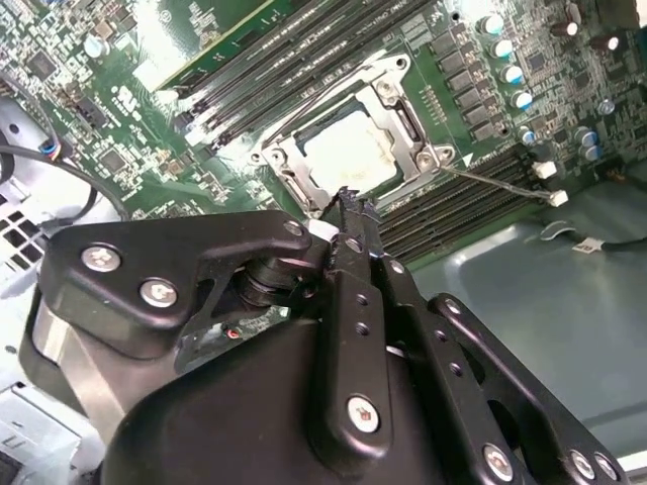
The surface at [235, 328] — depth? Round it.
The surface at [235, 328] sits about 0.30 m away.
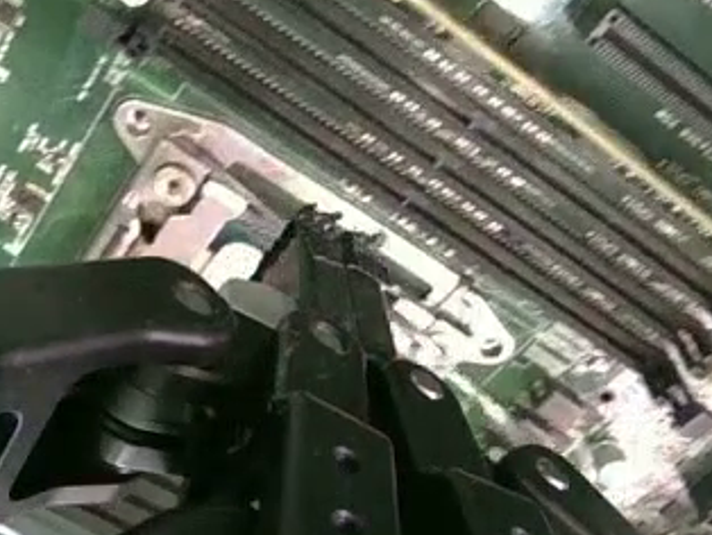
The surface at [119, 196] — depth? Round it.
The surface at [119, 196] sits about 0.19 m away.
